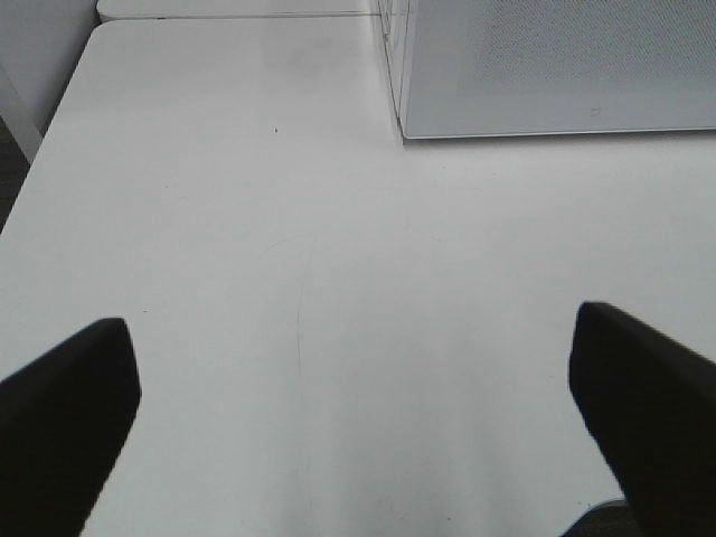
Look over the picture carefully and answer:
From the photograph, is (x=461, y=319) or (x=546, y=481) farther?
(x=461, y=319)

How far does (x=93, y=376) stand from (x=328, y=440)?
275mm

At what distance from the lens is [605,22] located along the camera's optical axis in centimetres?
44.8

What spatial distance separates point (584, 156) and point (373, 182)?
206mm

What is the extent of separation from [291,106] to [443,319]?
292mm

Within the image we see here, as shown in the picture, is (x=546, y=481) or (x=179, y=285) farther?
(x=179, y=285)

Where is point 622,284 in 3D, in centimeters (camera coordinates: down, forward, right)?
(3.2, 43.6, 20.9)

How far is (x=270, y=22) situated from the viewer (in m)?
0.687

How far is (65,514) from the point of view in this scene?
0.093m

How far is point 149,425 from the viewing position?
36.1 centimetres

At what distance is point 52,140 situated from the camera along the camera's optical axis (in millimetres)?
542

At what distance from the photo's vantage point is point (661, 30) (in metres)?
0.456

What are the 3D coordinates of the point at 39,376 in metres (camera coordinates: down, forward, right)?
(0.022, 0.091, -0.051)

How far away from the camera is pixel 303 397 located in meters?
0.374

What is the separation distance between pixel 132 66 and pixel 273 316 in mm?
379

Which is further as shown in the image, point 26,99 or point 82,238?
point 26,99

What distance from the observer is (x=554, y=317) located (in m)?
0.417

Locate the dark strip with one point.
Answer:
(12, 172)
